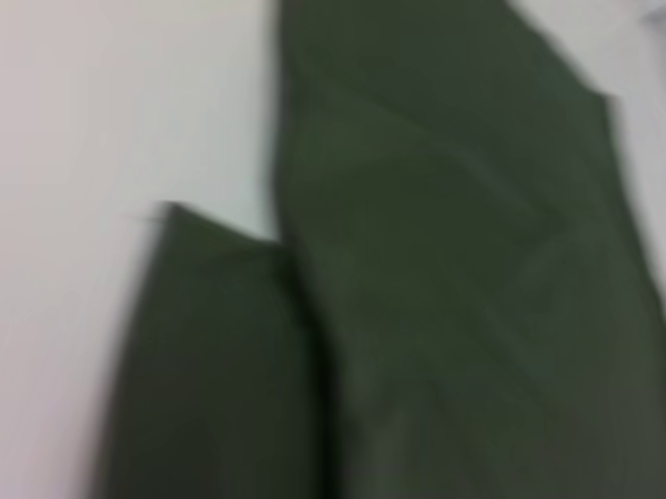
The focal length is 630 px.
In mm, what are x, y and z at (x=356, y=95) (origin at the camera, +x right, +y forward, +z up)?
(18, 376, 94)

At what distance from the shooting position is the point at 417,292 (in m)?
0.350

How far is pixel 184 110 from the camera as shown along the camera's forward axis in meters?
0.281

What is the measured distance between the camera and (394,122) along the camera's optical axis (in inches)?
15.51

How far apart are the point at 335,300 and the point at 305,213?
45mm

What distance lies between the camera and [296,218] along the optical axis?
0.303 metres

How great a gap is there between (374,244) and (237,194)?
87 mm

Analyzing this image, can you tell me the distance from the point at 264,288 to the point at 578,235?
1.145 feet

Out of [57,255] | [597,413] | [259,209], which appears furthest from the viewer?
[597,413]

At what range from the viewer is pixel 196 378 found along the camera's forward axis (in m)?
0.237

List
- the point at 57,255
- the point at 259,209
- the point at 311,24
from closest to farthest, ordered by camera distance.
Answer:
the point at 57,255 → the point at 259,209 → the point at 311,24

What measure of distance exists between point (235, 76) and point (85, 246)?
0.127 meters

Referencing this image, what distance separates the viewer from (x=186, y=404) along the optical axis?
0.230 m

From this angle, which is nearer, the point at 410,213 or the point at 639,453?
the point at 410,213

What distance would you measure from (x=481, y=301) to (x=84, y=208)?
0.248 meters

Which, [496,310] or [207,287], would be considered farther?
[496,310]

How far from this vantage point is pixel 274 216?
0.294 meters

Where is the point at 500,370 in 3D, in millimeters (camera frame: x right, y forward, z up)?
(104, 380, -70)

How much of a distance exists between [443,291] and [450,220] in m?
0.054

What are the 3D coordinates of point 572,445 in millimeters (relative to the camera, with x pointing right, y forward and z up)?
(158, 410, -123)

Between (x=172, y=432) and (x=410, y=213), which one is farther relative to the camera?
(x=410, y=213)

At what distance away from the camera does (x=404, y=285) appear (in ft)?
1.130

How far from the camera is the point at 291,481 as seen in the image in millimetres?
253
